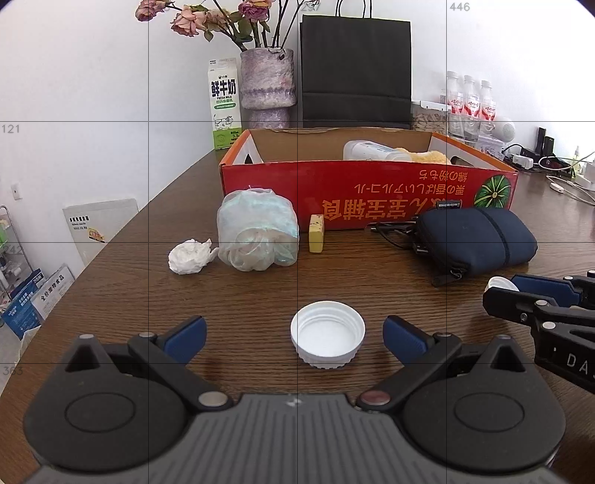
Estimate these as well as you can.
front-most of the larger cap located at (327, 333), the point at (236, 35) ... the larger cap located at (327, 333)
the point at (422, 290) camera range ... 19.3cm
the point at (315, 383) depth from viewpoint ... 13.6cm
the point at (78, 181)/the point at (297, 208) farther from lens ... the point at (78, 181)
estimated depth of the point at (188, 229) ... 28.8cm
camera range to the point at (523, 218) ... 29.7cm
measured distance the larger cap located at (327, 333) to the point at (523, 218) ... 35.2cm
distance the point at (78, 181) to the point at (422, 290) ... 113.6cm
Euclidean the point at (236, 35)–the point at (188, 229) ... 49.1cm
